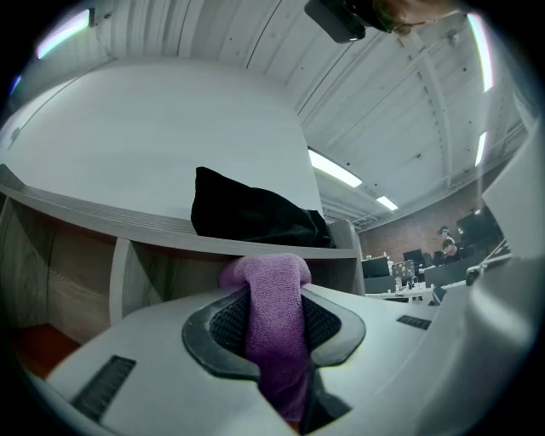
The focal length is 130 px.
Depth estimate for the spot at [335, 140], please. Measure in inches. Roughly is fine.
That's 63in.
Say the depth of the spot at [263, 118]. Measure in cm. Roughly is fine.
45cm from the camera.
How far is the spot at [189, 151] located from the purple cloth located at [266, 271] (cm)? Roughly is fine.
My estimate is 33cm.
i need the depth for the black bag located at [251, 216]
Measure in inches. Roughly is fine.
The depth is 6in.
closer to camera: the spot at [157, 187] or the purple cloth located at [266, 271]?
Looks like the purple cloth located at [266, 271].
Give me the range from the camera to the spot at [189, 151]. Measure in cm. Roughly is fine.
The depth is 26cm.
